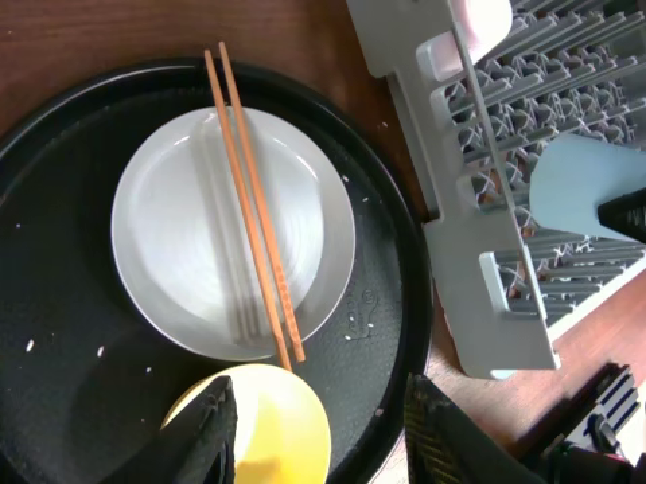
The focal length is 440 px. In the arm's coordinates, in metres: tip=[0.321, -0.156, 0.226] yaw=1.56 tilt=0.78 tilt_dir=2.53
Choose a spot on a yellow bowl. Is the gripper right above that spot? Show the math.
Yellow bowl: pixel (283, 444)
Spot straight below the gripper: (151, 339)
Gap right in the picture ~ 0.099 m
Gap up in the picture ~ -0.080 m
Picture right, in the arm's axes = (cos(yaw), sin(yaw)) = (cos(1.56), sin(1.56)) = (0.011, 1.000)
Picture up, in the arm's axes = (-sin(yaw), cos(yaw)) = (-1.000, 0.011)
Move = gap right * picture right + gap up * picture up = 0.099 * (0.011, 1.000) + (-0.080) * (-1.000, 0.011) = (0.081, 0.098) m
Goal = tip + move = (0.321, -0.156) + (0.081, 0.098) = (0.402, -0.058) m
Length of the move = sqrt(0.081**2 + 0.098**2) = 0.127 m
Lined up (within 0.02 m)? 0.127 >= 0.02, so no
